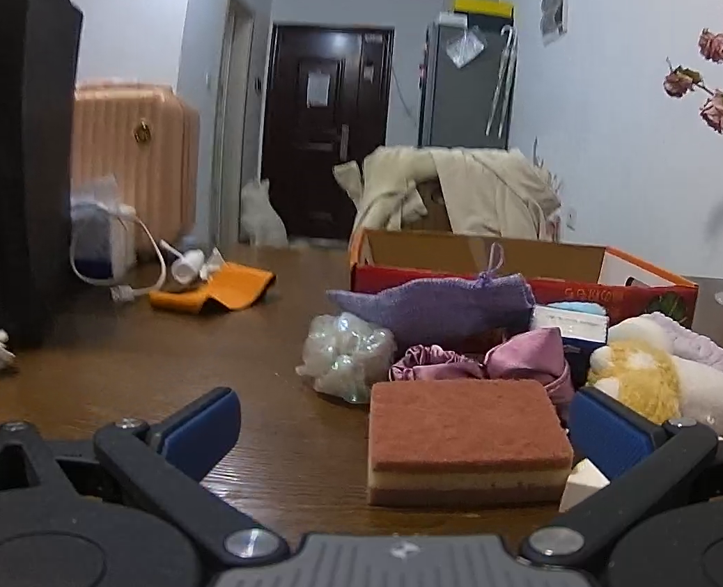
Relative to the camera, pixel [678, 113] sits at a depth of 119 centimetres.
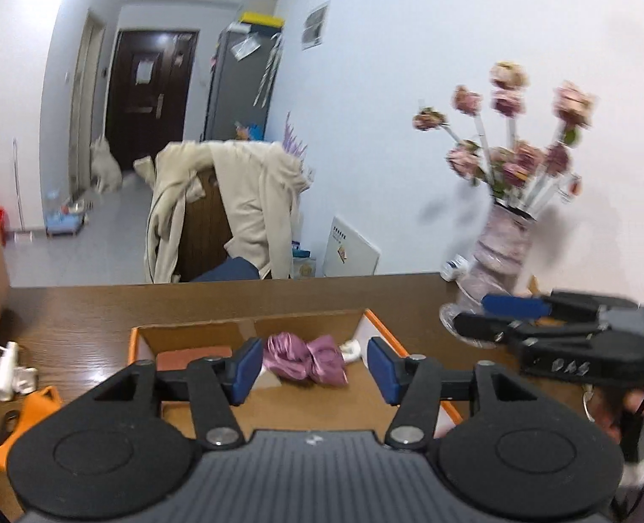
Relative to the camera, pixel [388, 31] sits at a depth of 111 centimetres.
